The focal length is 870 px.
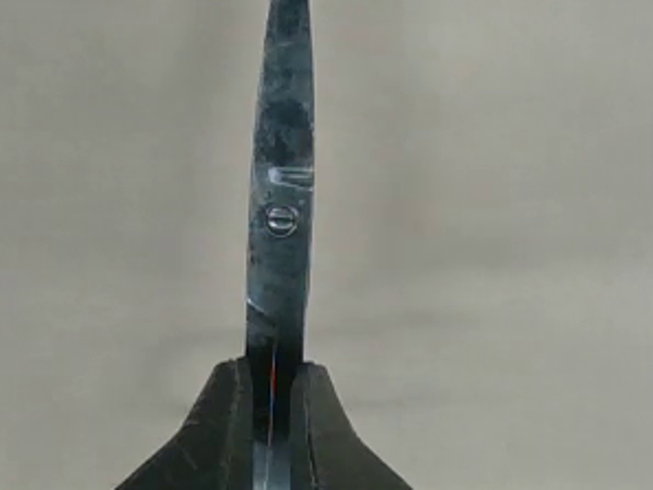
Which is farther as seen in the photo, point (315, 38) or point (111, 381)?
point (111, 381)

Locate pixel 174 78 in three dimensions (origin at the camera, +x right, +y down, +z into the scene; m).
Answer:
(-0.030, -0.033, 0.170)

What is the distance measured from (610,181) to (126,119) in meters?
0.105

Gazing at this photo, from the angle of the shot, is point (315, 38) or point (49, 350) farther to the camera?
point (49, 350)

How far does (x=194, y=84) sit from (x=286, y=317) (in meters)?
0.055

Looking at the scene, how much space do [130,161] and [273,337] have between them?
2.20 inches

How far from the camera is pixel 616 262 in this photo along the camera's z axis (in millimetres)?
203

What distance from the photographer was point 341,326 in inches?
7.92

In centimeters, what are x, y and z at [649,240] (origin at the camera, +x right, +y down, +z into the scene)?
(7.4, -0.1, 20.2)

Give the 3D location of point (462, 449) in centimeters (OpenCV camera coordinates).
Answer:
(3.5, 5.3, 22.3)

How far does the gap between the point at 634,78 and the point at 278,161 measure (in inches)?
3.56

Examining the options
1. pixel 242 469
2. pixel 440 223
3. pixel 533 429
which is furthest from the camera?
pixel 533 429

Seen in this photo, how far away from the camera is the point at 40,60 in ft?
0.542

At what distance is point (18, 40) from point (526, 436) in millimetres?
153

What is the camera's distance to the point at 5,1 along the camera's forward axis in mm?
159

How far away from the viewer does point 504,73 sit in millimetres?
179

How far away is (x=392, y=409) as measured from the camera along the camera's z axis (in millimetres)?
214

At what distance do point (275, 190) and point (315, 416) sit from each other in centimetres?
3.7

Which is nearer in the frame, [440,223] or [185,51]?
[185,51]

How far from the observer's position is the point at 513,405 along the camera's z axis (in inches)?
8.60

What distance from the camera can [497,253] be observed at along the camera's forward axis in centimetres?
19.8

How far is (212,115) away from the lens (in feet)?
0.573

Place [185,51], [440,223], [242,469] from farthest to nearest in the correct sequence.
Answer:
1. [440,223]
2. [185,51]
3. [242,469]
